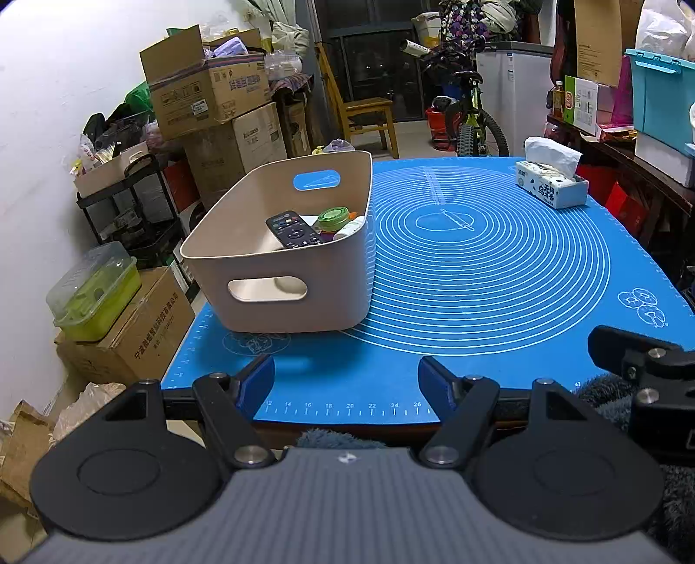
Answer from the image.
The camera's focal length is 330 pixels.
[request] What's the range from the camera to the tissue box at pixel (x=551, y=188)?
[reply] 48.2cm from the camera.
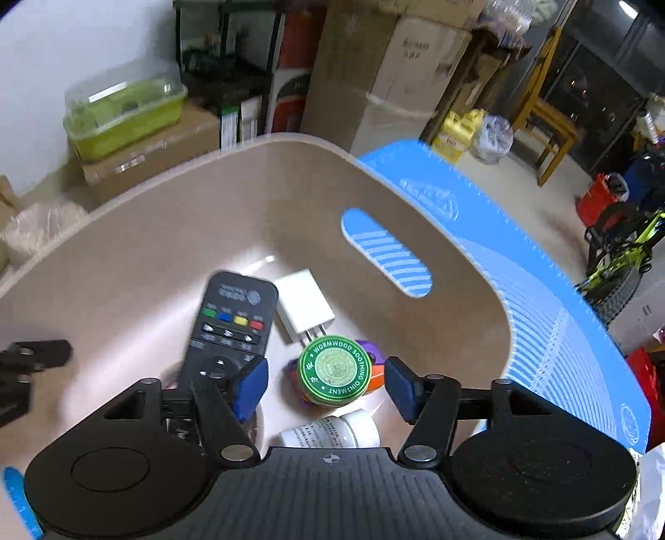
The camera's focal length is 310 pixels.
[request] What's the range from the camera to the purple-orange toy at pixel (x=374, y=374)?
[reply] 21.6cm from the camera.
